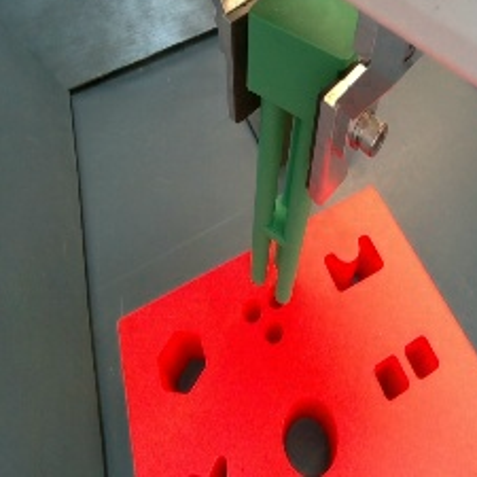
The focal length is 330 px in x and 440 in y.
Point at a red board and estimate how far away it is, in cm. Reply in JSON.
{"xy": [365, 346], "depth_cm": 23.3}
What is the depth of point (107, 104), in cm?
44.8
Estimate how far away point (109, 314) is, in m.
0.31
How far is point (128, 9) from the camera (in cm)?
46.4
